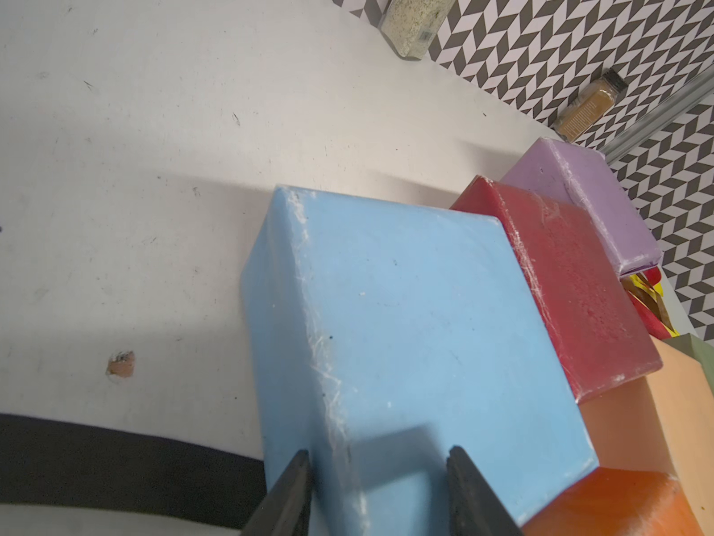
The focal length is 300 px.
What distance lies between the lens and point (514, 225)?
0.20 meters

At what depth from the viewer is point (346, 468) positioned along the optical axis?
0.272 feet

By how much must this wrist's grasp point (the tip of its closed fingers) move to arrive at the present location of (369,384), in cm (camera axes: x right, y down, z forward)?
(0.5, -1.8, 0.5)

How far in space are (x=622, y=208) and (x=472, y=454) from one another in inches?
13.23

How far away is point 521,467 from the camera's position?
11.8cm

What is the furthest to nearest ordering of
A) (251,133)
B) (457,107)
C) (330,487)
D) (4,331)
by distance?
(457,107)
(251,133)
(4,331)
(330,487)

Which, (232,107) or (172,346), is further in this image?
(232,107)

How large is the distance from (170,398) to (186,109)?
0.563ft

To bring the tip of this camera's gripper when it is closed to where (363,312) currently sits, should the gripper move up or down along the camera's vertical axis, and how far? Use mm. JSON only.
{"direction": "up", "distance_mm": 38}

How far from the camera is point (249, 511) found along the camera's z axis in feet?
0.42

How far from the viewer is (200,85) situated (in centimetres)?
21.7

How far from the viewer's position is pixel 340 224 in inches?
4.80

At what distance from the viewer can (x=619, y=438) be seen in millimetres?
236

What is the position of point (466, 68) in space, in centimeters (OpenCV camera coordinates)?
(17.2, -29.5, 48.7)

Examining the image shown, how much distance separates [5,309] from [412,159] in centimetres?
30.4

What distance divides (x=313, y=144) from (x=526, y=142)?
436mm

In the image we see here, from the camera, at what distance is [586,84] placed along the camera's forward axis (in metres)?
0.56

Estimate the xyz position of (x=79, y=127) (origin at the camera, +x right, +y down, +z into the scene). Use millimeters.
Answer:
(-149, -70, 161)

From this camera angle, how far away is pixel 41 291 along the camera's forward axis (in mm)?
124

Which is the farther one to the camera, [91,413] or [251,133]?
[251,133]

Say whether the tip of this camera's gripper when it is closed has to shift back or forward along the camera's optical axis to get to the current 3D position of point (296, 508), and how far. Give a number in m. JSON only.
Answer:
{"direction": "back", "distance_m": 0.023}

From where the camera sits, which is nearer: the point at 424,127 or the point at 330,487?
the point at 330,487

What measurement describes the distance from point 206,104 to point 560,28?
0.54 metres

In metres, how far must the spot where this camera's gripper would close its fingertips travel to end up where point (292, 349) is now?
0.04

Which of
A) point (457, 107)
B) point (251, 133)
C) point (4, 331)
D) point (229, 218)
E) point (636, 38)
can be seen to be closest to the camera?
point (4, 331)

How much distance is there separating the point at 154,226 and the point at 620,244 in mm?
361

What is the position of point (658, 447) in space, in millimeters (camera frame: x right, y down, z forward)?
(218, 122, 214)
